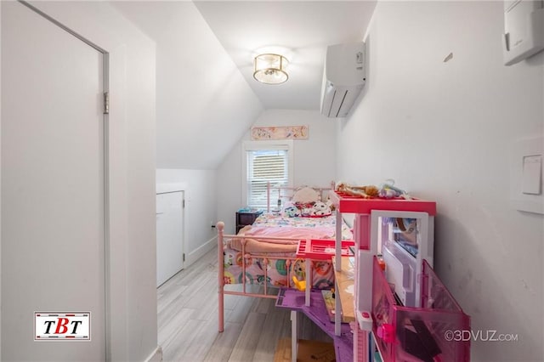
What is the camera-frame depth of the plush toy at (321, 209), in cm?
311.9
